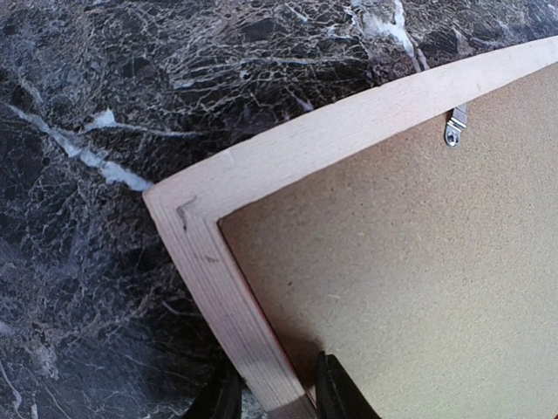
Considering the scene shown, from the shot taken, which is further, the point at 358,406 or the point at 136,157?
the point at 136,157

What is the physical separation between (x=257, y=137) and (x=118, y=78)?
0.057 metres

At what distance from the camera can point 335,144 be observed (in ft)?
0.274

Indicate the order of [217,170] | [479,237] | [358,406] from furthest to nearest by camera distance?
[479,237]
[217,170]
[358,406]

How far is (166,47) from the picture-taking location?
0.299 feet

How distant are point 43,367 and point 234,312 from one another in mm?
94

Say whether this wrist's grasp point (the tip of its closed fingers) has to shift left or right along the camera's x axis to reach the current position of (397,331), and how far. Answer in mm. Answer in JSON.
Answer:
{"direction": "right", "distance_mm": 45}

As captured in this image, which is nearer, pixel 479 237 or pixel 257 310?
pixel 257 310

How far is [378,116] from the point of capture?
0.085 m

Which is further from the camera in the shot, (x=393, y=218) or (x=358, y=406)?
(x=393, y=218)

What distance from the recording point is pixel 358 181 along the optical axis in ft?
0.318

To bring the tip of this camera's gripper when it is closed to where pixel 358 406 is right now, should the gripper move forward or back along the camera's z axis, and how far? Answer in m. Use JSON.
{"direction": "back", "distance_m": 0.032}

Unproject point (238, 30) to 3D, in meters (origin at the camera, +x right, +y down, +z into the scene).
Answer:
(-0.012, -0.065, 0.095)

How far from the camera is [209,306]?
0.081 meters

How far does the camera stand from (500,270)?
108 millimetres

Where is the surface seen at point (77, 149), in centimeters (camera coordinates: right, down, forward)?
(-6.8, -2.1, 8.8)

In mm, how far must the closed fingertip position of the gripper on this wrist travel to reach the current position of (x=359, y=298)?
37

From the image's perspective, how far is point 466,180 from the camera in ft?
0.338

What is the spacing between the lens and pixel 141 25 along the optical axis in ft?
0.291

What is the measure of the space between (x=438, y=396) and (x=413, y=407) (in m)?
0.014

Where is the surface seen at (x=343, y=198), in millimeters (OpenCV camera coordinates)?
(24, -4, 97)

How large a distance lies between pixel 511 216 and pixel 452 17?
0.102 metres

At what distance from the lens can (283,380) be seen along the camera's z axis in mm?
84

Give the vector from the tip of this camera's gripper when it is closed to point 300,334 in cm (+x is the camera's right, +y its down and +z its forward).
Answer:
(0.7, -1.2, 0.4)

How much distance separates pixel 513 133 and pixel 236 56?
0.131 m

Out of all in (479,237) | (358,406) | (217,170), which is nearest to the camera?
(358,406)

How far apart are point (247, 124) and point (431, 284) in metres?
0.090
